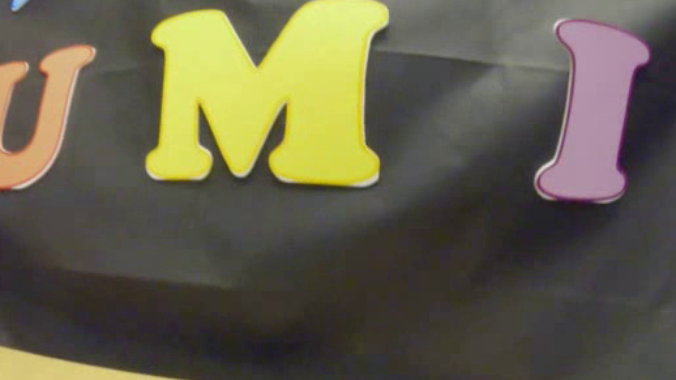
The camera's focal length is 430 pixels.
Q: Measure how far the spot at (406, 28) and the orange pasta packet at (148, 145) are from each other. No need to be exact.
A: orange pasta packet not visible
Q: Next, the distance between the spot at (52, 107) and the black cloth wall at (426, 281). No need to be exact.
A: 0.70 m
